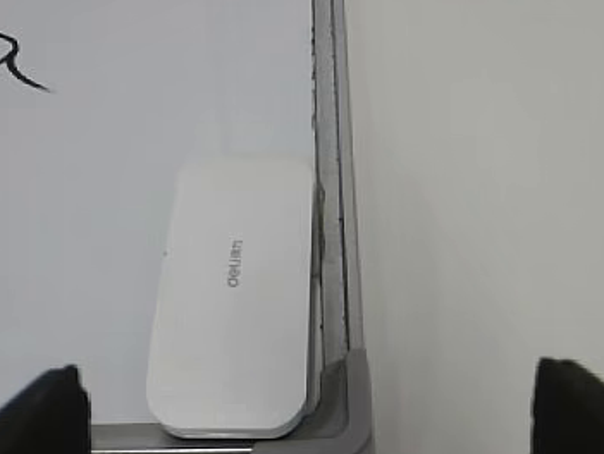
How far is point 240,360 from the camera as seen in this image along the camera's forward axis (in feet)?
1.057

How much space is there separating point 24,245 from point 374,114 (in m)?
0.182

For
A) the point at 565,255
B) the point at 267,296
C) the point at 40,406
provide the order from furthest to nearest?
the point at 565,255 > the point at 267,296 > the point at 40,406

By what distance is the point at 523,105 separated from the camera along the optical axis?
1.424 feet

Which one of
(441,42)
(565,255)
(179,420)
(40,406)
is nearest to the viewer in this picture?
(40,406)

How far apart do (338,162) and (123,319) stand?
126 mm

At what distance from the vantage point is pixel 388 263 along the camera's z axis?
0.379 meters

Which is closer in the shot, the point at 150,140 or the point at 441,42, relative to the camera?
the point at 150,140

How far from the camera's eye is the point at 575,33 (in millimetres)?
464

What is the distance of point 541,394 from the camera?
0.378 ft

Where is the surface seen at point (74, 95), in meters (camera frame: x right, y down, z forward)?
(-0.116, -0.067, 0.435)

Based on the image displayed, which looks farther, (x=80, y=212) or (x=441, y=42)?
(x=441, y=42)

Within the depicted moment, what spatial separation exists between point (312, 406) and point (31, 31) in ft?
0.887

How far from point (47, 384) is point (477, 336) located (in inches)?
10.66

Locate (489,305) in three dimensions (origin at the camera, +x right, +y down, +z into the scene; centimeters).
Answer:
(8.2, 3.4, 36.6)

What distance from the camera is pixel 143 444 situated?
31.9 centimetres

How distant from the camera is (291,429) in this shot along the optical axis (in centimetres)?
30.6

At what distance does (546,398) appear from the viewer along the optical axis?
0.112m

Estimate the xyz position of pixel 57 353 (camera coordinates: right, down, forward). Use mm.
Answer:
(-100, 52, 349)

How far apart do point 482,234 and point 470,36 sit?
133 mm

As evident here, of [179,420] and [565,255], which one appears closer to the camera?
[179,420]

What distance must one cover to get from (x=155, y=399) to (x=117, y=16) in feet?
0.801

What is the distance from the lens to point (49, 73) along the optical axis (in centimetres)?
44.5
